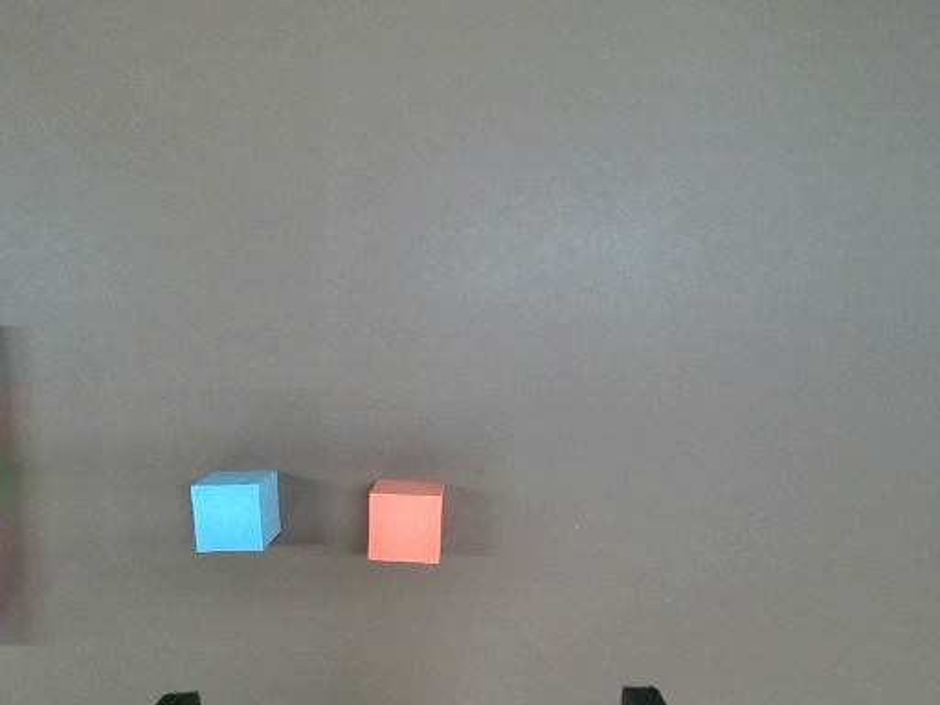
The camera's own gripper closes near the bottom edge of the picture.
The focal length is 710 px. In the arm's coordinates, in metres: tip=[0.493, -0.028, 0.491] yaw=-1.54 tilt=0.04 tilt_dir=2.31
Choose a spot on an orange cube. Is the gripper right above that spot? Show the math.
Orange cube: at (404, 505)
Where the gripper would land: (459, 431)
Offset right in the image ~ -0.047 m
Offset up in the image ~ -0.056 m
Image right, in the arm's axes = (cos(yaw), sin(yaw)) = (cos(-1.54), sin(-1.54)) = (0.031, -1.000)
Image up, in the arm's axes = (-sin(yaw), cos(yaw)) = (1.000, 0.031)
Move = offset right * image right + offset up * image up = -0.047 * (0.031, -1.000) + (-0.056) * (1.000, 0.031) = (-0.057, 0.045) m
New position = tip + move = (0.493, -0.028) + (-0.057, 0.045) = (0.436, 0.017) m
Length of the move = sqrt((-0.057)**2 + 0.045**2) = 0.073 m
Lined up (within 0.02 m)? 0.073 >= 0.02, so no
